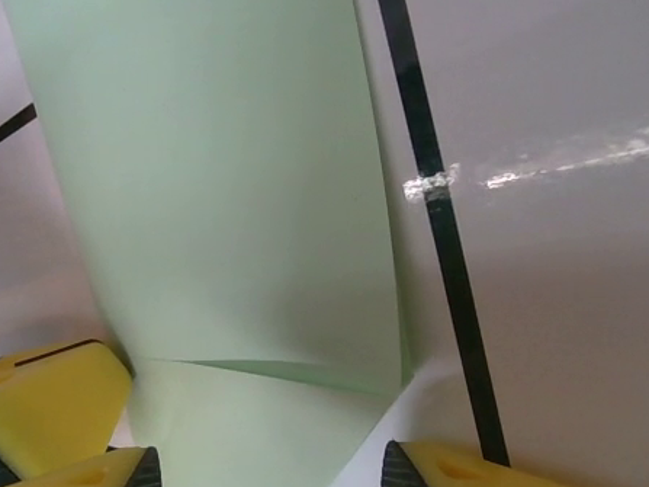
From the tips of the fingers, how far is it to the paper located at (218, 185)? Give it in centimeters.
Something like 5.3 centimeters.

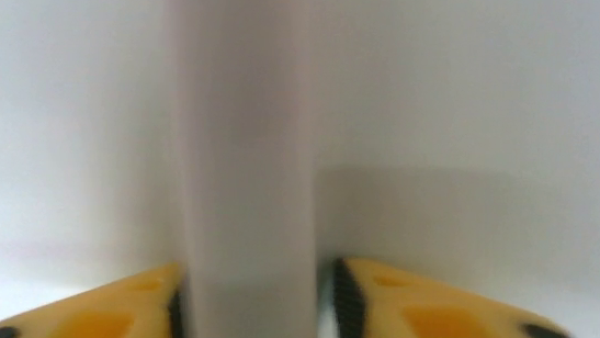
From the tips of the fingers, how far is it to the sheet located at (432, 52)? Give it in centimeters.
Something like 5.8 centimeters.

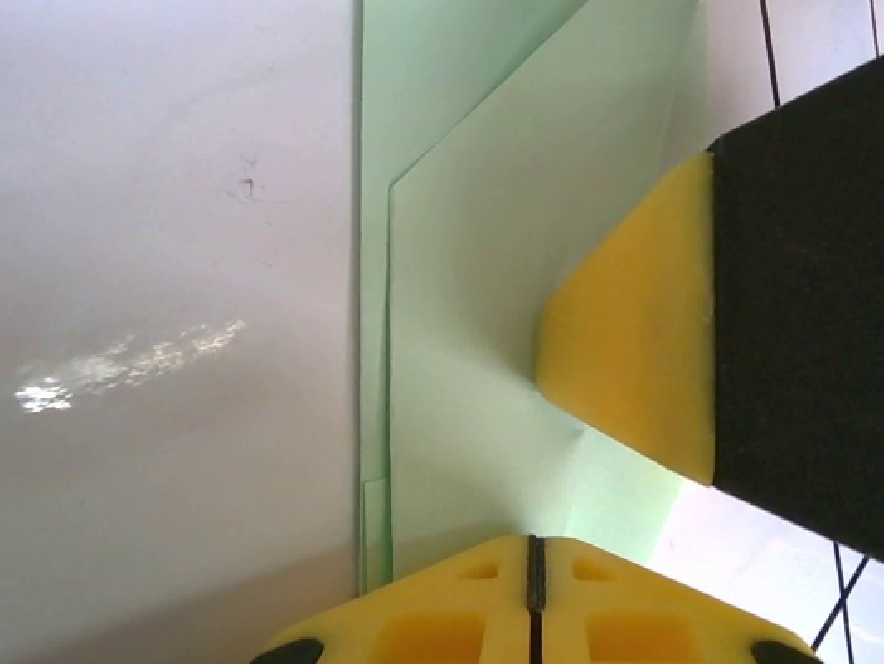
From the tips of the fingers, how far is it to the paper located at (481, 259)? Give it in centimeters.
Something like 4.7 centimeters.

